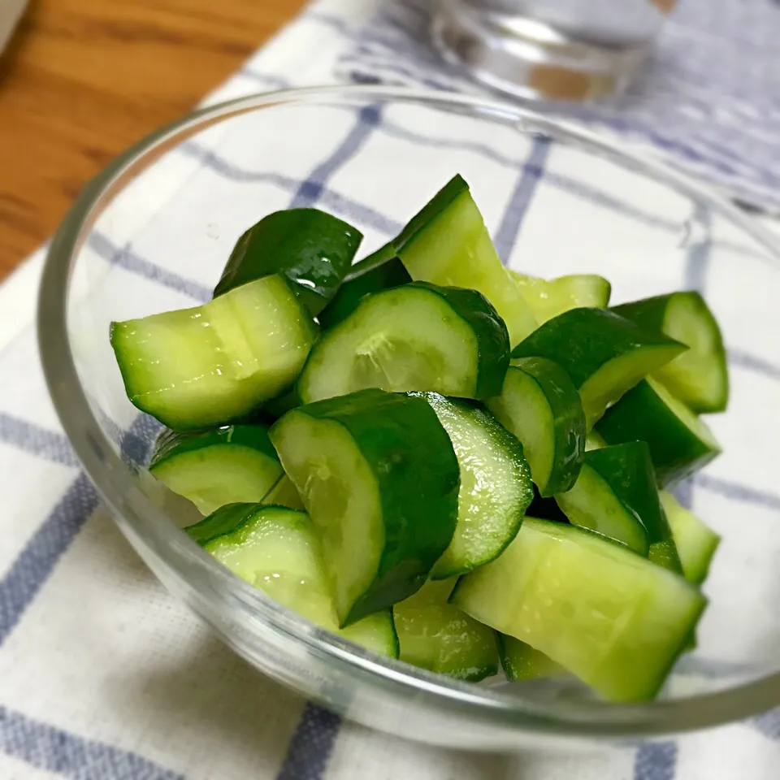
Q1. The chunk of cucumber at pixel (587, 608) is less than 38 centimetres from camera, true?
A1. yes

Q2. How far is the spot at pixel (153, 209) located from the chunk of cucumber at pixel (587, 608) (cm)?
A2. 10.2 centimetres

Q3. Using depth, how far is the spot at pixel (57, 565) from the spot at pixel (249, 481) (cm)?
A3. 3.9 centimetres

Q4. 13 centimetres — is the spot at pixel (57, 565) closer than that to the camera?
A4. no

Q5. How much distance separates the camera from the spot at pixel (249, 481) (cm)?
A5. 18.2 centimetres

